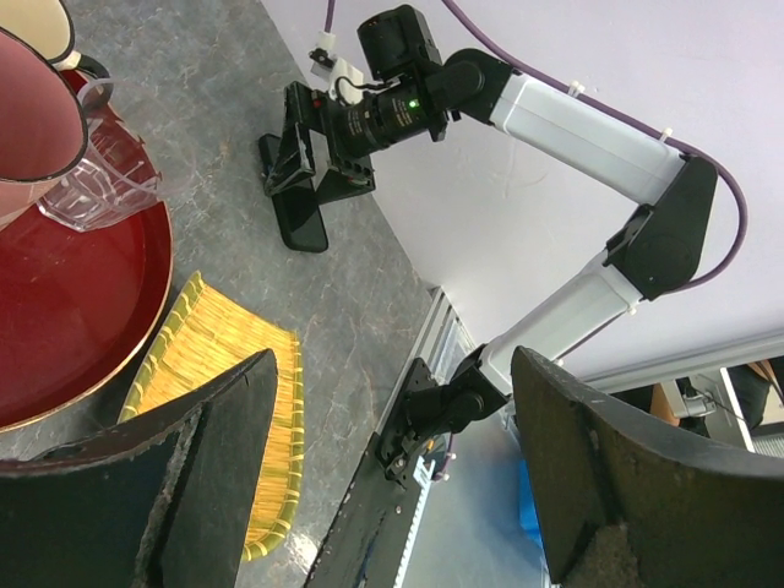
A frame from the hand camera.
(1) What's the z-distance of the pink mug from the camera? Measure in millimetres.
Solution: ~247 mm
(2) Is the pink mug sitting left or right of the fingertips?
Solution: left
